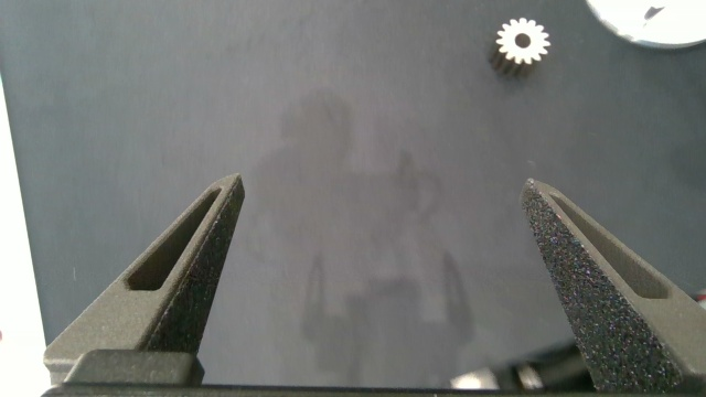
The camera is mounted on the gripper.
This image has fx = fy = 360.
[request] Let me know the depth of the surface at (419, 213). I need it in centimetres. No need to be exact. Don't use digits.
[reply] Thirty centimetres
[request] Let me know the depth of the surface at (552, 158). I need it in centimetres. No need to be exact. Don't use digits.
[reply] Thirty centimetres
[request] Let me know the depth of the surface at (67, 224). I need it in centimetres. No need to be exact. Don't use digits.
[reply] Thirty-one centimetres
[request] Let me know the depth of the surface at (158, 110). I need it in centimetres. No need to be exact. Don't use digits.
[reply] Thirty-three centimetres
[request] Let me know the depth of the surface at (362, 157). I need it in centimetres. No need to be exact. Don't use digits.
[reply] Thirty-one centimetres
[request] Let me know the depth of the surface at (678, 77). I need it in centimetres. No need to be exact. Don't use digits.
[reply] Thirty-one centimetres
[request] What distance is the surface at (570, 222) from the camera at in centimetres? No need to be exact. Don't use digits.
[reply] Ten centimetres
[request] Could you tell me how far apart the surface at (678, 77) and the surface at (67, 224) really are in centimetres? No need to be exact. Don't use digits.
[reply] Fifty-five centimetres
